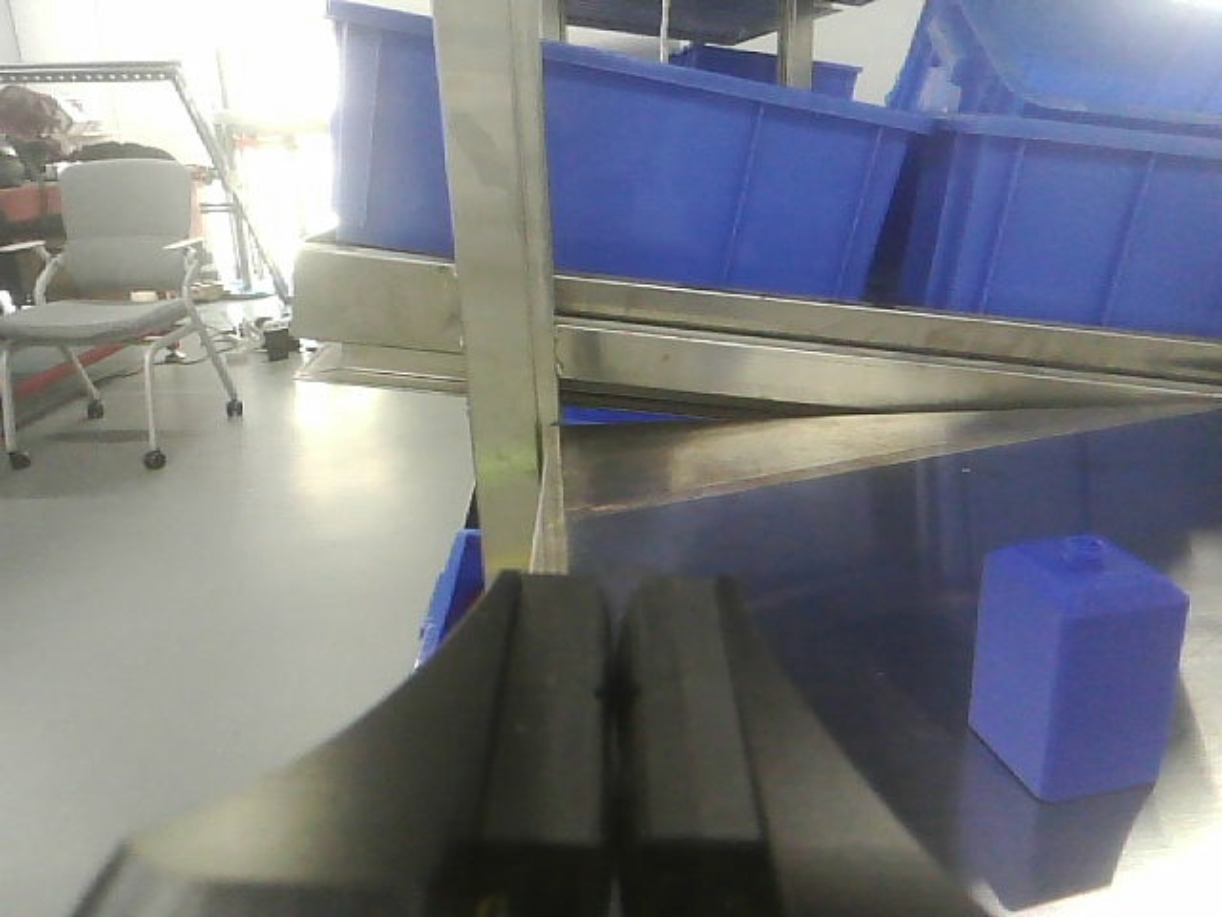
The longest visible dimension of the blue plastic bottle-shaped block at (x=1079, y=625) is 0.085 m.
